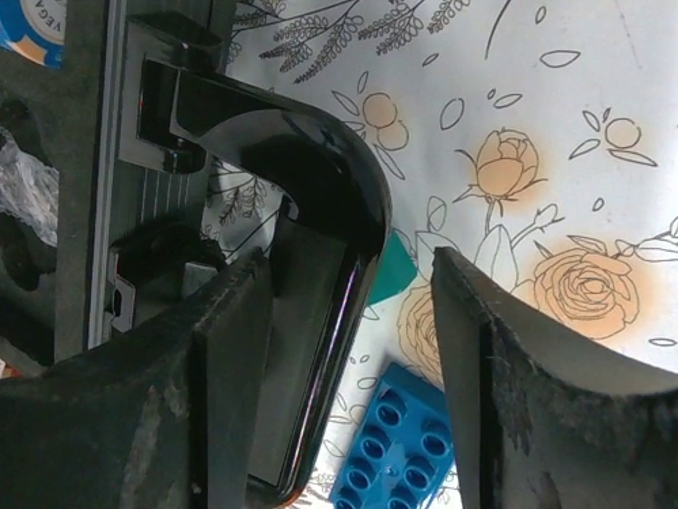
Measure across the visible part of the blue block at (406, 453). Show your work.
Actual size ~ 3.0 cm
Edge pixels: (358, 432), (446, 471)
Apparent size = sqrt((446 - 358)**2 + (471 - 432)**2) = 96 px
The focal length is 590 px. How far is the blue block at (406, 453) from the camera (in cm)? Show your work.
Distance = focal length * actual size / apparent size = 590 * 3.0 / 96 = 18.4 cm
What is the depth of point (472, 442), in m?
0.10
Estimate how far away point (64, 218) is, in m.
0.16
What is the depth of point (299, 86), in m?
0.18
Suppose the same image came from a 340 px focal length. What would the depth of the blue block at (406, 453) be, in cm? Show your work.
Distance = focal length * actual size / apparent size = 340 * 3.0 / 96 = 10.6 cm
